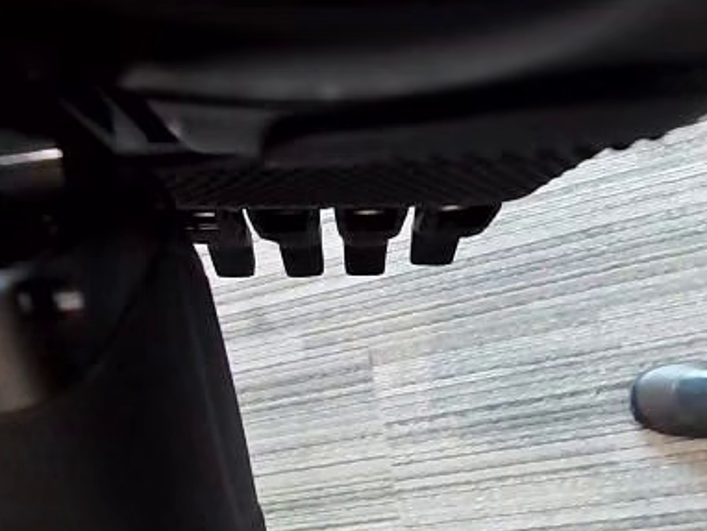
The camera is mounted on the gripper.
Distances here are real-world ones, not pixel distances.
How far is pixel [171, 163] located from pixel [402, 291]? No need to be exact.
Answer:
Somewhere around 52 cm.
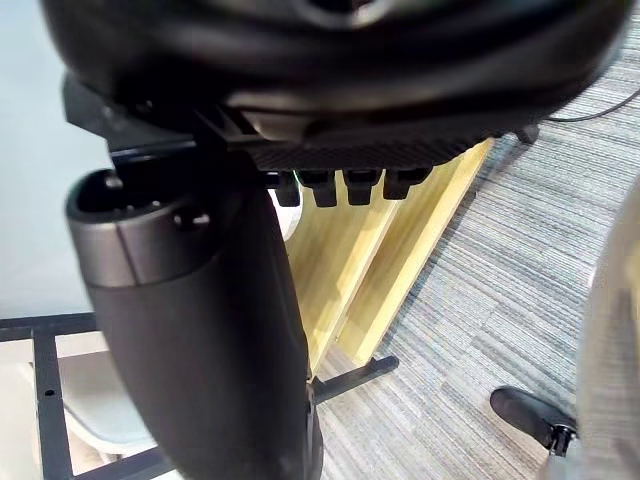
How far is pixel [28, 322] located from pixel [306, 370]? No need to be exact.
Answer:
Somewhere around 50 cm.
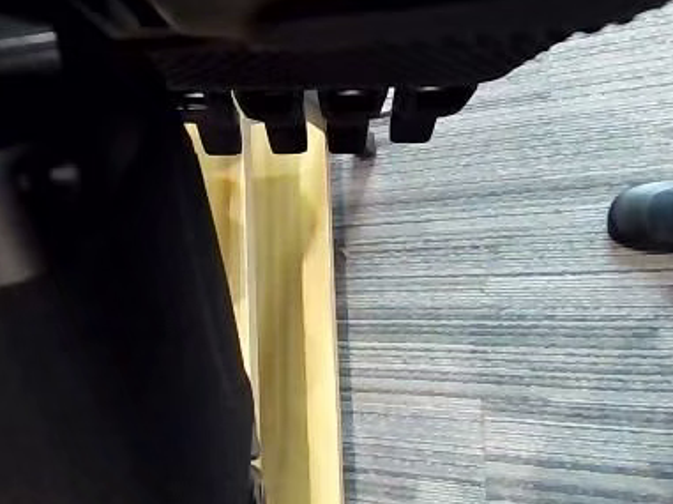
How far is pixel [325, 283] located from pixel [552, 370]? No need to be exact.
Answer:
Somewhere around 23 cm.
